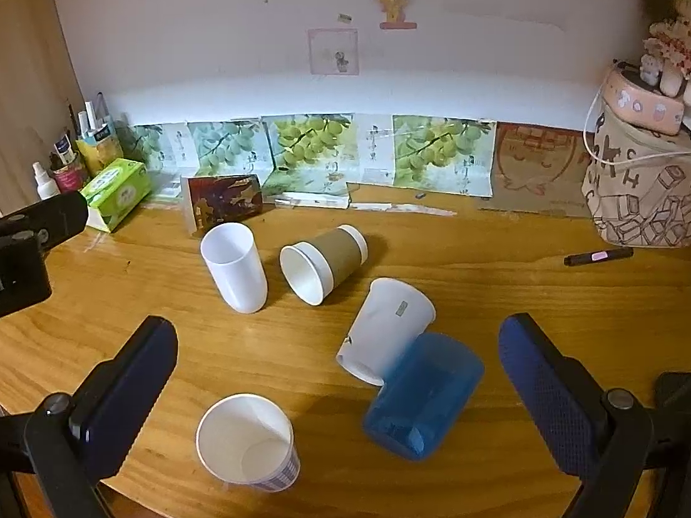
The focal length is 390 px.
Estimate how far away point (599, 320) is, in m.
0.346
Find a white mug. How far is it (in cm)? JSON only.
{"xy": [387, 331], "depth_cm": 32.0}
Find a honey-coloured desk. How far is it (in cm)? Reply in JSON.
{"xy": [459, 503], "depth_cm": 23.1}
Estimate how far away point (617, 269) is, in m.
0.396
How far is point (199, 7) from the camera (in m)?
0.502
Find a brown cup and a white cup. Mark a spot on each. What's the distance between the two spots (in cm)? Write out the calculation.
Brown cup: at (328, 265), depth ≈ 39.5 cm
White cup: at (235, 268), depth ≈ 36.5 cm
Difference in the image plane ≈ 9.0 cm
Depth difference = 39.5 − 36.5 = 3.0 cm
Total distance = √(difference in the image plane² + depth difference²) = √(9.0² + 3.0²) = 9.5 cm
